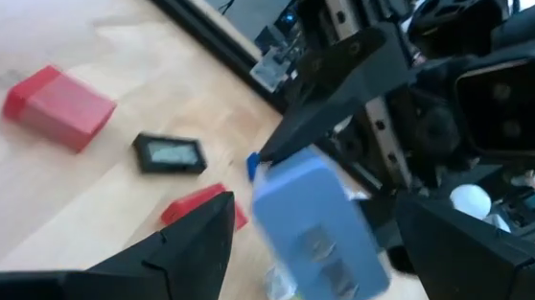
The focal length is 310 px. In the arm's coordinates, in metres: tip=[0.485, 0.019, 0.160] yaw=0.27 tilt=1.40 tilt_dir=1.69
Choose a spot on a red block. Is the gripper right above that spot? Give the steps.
Red block: at (58, 108)
Where the gripper would land: below the image
Gap right in the image ≈ -0.118 m
Gap up in the image ≈ 0.119 m
Image right, in the arm's axes = (cos(yaw), sin(yaw)) = (cos(0.27), sin(0.27)) = (0.964, 0.267)
Image up, in the arm's axes = (-sin(yaw), cos(yaw)) = (-0.267, 0.964)
Move = gap right · image right + gap up · image up = -0.118 · (0.964, 0.267) + 0.119 · (-0.267, 0.964) = (-0.146, 0.083) m
Target = tip + move = (0.485, 0.019) + (-0.146, 0.083) = (0.339, 0.102) m
Distance to move = √((-0.146)² + 0.083²) = 0.168 m
Lined up (within 0.02 m)? 0.168 ≥ 0.02, so no
